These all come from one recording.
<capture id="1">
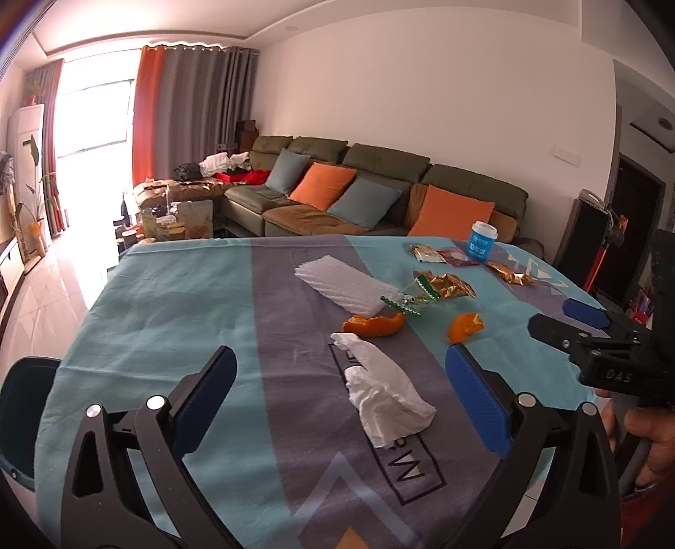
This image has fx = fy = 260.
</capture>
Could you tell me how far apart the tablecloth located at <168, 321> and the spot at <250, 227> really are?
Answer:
Approximately 1824mm.
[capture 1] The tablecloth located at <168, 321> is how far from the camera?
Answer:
Approximately 218mm.
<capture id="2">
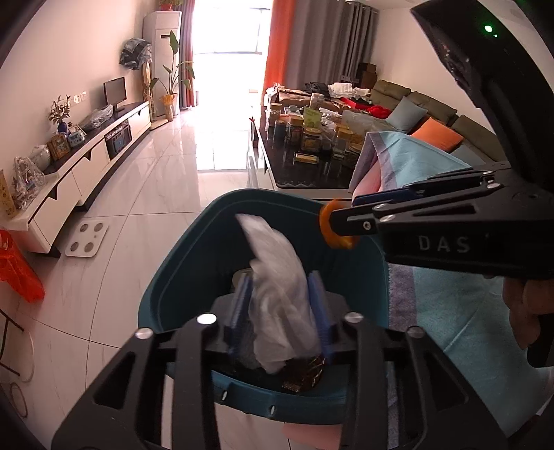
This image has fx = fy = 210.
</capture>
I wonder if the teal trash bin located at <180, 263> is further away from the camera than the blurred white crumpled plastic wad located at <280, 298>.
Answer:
Yep.
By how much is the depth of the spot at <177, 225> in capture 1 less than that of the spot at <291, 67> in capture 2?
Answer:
1842mm.
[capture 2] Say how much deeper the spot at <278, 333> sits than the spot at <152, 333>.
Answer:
Approximately 41mm.
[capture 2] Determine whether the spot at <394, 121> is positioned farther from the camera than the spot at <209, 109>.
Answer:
Nope.
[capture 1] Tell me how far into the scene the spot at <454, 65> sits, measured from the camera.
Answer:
Approximately 1330mm.
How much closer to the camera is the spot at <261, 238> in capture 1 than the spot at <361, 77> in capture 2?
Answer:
2233mm.
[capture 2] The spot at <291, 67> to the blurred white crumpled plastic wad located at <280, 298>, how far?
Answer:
Approximately 3664mm.
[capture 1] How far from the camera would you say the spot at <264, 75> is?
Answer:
Approximately 2767mm.
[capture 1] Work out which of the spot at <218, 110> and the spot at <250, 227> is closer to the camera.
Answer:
The spot at <250, 227>.
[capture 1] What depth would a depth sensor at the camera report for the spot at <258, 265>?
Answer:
Approximately 344mm.
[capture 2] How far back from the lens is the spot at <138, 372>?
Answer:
Approximately 42mm.
